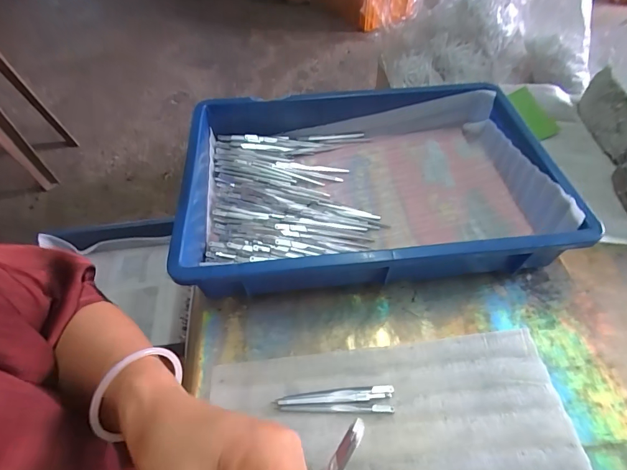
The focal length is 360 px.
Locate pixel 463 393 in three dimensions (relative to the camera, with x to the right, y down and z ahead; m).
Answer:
(0.140, 0.148, 0.340)

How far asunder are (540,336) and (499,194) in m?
0.19

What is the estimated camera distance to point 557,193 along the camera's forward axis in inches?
15.70

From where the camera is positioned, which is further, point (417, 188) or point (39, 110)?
point (39, 110)

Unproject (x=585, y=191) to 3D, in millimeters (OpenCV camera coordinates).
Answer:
(377, -61, 505)

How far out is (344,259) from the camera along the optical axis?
345 millimetres

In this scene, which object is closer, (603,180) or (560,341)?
(560,341)

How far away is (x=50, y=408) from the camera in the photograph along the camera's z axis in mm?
221

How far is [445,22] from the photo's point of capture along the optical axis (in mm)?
934

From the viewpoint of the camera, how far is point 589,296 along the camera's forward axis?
403 millimetres

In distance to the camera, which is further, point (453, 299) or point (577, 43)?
point (577, 43)

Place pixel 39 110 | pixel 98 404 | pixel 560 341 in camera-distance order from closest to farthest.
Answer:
pixel 98 404, pixel 560 341, pixel 39 110

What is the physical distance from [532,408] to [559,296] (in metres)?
0.14

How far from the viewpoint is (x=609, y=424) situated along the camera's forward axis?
1.065 ft

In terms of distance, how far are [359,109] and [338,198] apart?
0.469 ft

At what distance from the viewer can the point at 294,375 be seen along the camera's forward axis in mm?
353

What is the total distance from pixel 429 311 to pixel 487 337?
6.0cm

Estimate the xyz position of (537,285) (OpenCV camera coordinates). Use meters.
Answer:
(0.253, 0.057, 0.412)

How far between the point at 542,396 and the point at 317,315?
0.733 ft

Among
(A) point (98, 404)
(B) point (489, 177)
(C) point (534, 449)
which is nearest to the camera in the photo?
(A) point (98, 404)

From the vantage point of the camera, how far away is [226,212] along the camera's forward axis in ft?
1.51

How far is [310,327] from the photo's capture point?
38.6 cm

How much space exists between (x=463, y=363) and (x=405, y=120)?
0.35 meters
